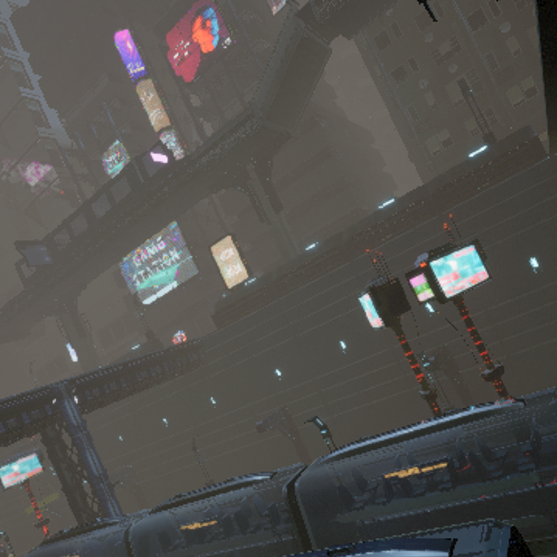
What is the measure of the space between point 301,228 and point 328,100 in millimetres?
17984

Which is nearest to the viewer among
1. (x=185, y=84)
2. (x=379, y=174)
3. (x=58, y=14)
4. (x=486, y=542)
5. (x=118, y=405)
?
(x=486, y=542)

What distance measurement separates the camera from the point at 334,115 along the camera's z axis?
48842mm

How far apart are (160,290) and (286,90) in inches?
1045

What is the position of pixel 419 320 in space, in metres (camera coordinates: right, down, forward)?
(8.54, 2.68, 30.14)

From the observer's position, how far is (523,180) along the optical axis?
87.9ft

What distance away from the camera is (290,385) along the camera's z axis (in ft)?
115

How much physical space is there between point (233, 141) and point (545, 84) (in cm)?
2516

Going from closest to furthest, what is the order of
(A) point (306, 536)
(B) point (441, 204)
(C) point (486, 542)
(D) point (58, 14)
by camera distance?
1. (C) point (486, 542)
2. (A) point (306, 536)
3. (B) point (441, 204)
4. (D) point (58, 14)

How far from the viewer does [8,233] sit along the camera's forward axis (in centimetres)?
7240

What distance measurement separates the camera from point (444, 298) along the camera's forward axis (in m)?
16.3

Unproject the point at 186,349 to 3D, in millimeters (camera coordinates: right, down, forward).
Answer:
(-6760, 5391, 36064)

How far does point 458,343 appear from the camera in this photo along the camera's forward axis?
28954mm

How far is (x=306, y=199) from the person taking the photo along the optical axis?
4592 cm

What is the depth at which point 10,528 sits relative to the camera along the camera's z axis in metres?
53.8

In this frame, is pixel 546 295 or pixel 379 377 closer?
pixel 546 295

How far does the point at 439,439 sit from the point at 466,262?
20.4 ft

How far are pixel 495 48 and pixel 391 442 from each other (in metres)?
32.1

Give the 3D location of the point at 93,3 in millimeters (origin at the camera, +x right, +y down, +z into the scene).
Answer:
(-19648, -28775, 55191)

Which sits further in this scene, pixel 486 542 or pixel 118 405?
pixel 118 405

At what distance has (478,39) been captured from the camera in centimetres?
3634

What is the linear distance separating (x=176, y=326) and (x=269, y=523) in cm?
3879

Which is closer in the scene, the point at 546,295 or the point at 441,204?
the point at 546,295
